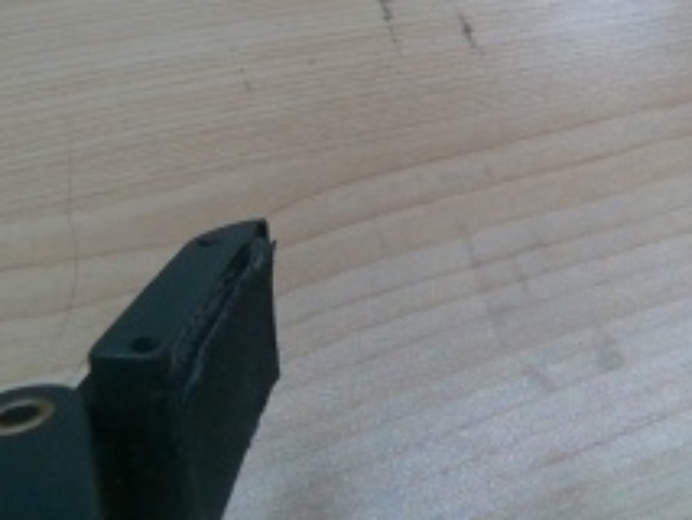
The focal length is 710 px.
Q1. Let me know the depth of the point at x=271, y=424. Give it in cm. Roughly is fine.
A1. 16 cm.

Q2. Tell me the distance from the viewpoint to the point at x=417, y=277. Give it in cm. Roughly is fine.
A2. 17 cm.

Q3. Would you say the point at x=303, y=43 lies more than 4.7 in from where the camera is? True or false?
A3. True.

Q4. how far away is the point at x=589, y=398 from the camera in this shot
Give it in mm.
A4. 155 mm.

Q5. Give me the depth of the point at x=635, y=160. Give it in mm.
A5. 188 mm.

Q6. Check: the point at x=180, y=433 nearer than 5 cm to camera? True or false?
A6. False.

